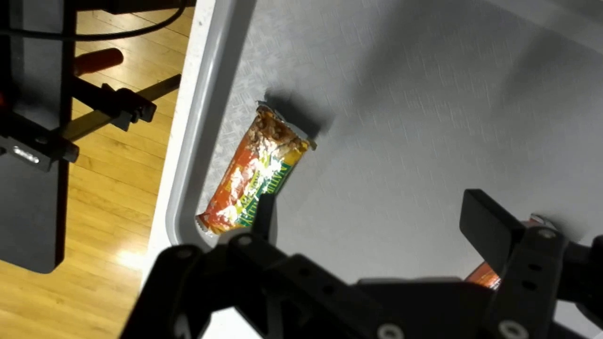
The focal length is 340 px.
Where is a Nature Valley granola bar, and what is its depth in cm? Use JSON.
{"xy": [249, 178], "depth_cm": 24.9}
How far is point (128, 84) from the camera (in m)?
1.199
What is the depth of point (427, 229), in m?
0.281
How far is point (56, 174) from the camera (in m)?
0.323
